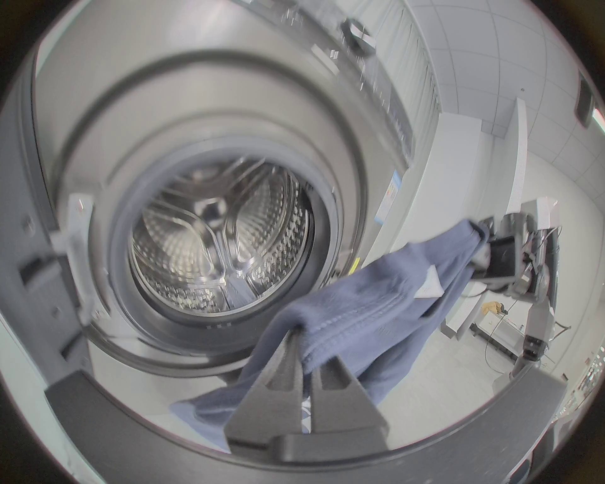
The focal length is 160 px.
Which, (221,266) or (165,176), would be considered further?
(221,266)

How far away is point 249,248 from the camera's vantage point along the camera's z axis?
538mm

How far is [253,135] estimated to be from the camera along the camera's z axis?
5.06 inches

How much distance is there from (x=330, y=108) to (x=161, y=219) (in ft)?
1.422

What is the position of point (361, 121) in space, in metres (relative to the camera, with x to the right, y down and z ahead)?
(0.081, -0.163, 0.183)

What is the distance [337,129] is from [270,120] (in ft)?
0.298

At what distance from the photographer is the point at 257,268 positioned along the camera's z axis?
0.553 m

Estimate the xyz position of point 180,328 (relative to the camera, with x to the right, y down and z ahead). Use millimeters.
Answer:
(-193, 138, 203)

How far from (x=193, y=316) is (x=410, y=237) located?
2553 millimetres

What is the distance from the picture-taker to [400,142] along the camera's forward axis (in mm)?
248

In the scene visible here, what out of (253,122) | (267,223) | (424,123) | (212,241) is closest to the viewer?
(253,122)

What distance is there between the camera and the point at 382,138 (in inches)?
8.82

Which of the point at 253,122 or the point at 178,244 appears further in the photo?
the point at 178,244

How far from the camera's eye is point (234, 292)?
0.460 metres

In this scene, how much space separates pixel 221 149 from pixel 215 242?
381 millimetres

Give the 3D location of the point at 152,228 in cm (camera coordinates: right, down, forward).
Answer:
(-37.5, -3.2, 32.1)

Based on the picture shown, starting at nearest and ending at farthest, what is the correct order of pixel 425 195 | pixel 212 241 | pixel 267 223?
pixel 212 241, pixel 267 223, pixel 425 195

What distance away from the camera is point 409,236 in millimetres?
2098

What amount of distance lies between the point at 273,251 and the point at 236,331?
1.047 feet

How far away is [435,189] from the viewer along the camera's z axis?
1857mm

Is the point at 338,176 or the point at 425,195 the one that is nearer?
the point at 338,176

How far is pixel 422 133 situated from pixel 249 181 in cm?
222.7

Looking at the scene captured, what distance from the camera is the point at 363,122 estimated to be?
7.25 inches
